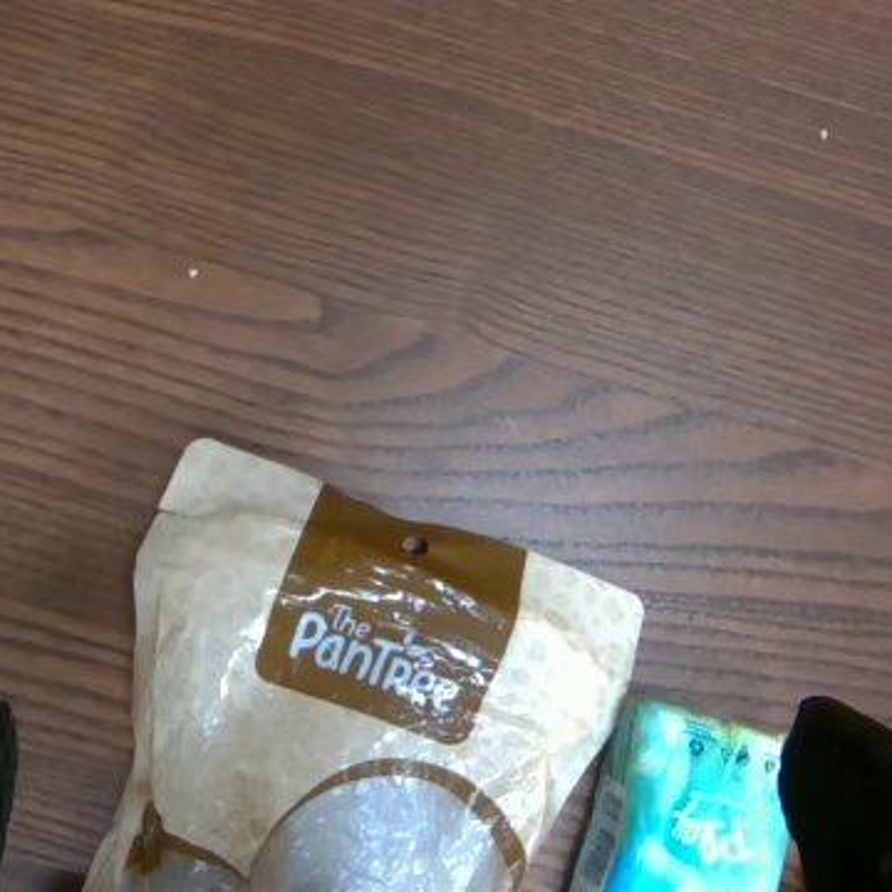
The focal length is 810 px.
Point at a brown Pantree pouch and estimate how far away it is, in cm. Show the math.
Position in the image: (385, 660)
Opposite edges: (137, 661), (560, 802)
Span in pixels = √((560 - 137)² + (802 - 661)²) = 446 px
True span ≈ 13.1 cm
Depth = focal length · true span / span in pixels = 810 · 13.1 / 446 = 23.8 cm
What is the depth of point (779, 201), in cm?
29.6
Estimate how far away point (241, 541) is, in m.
0.233
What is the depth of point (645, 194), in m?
0.291
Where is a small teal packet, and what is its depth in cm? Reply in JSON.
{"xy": [690, 833], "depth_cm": 23.0}
